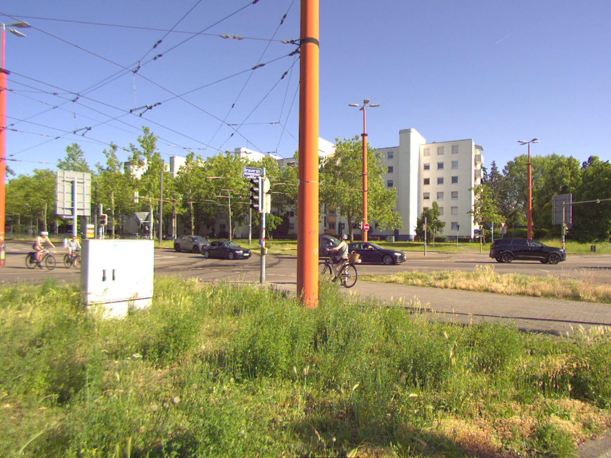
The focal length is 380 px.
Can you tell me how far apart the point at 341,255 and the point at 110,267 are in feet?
22.6

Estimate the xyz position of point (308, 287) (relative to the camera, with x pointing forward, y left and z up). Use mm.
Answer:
(7601, -73, -1135)

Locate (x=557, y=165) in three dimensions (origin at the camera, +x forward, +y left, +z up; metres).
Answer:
(71.76, -50.13, 12.12)

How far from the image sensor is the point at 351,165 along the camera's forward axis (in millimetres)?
53441

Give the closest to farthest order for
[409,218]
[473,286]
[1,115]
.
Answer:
[473,286], [1,115], [409,218]

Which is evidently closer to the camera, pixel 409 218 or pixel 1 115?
pixel 1 115

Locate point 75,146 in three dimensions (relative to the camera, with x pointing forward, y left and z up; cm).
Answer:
(5796, 3399, 1176)

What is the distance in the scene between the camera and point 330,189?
5200 cm

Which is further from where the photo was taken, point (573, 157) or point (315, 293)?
point (573, 157)

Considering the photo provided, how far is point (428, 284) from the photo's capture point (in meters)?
11.6

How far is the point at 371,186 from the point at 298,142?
4857cm

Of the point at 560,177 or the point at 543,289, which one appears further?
the point at 560,177

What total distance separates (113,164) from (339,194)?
30243mm

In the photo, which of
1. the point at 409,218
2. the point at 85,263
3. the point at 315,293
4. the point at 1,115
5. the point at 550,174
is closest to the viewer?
the point at 85,263

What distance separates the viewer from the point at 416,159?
72740 mm

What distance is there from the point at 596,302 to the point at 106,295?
10.5 meters

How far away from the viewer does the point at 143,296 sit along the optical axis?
24.4 ft

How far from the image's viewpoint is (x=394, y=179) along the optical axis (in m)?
75.2

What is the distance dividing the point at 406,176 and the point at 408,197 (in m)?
3.76

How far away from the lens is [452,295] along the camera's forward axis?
939cm

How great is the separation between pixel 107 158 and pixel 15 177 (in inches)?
1351

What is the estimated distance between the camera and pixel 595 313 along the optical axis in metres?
7.02

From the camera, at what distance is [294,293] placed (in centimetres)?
775
